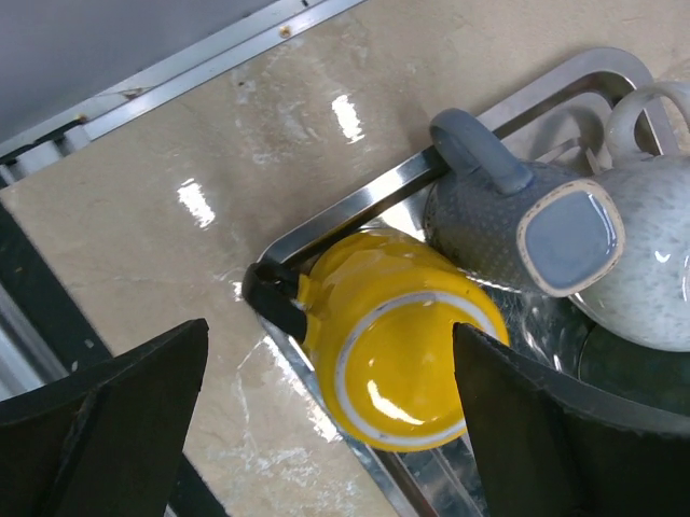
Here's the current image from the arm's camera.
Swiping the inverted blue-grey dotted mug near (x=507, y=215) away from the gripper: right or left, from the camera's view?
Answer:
right
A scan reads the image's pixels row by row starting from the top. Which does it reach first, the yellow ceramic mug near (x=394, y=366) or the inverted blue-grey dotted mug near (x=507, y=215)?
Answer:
the inverted blue-grey dotted mug
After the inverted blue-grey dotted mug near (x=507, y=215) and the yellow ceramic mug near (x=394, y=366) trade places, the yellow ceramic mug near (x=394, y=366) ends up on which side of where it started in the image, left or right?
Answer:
right
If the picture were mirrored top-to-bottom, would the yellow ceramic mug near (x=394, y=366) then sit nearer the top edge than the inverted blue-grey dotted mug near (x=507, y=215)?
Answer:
yes
